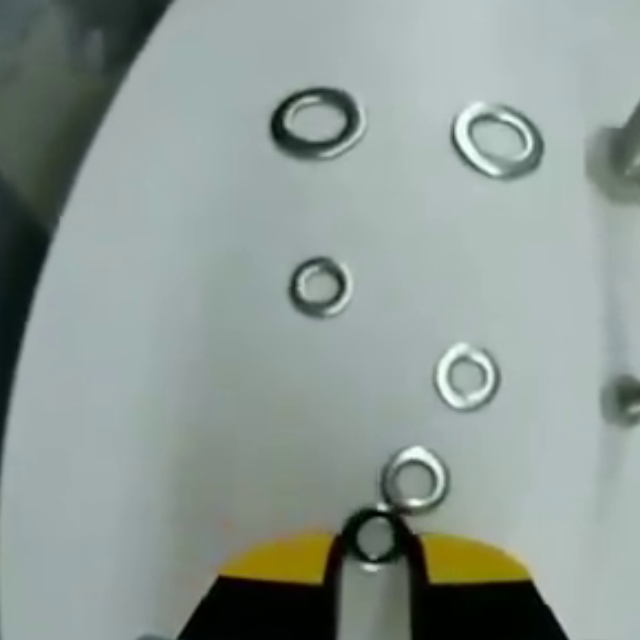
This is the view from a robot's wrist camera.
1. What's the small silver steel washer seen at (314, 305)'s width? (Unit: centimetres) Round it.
Roughly 2 cm.
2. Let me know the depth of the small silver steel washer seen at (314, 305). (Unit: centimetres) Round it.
I'd say 14 cm.
